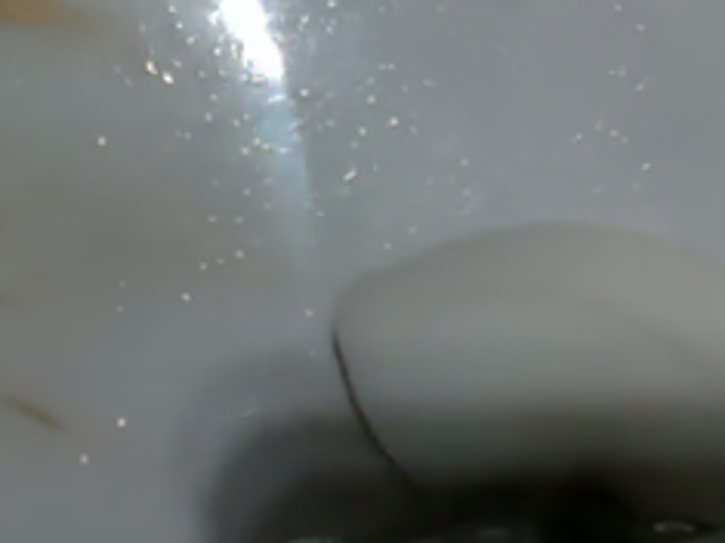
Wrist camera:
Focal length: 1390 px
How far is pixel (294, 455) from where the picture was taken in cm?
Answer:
21.6 centimetres or so.
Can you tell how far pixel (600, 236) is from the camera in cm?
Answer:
Depth: 21.5 centimetres.
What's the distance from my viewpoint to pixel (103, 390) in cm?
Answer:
Depth: 21.4 centimetres.
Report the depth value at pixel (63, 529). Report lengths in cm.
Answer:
Pixel (63, 529) sits about 21.5 centimetres away.
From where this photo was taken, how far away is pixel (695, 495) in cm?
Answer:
20.8 centimetres from the camera.
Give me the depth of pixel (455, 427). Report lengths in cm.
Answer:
20.5 centimetres or so.
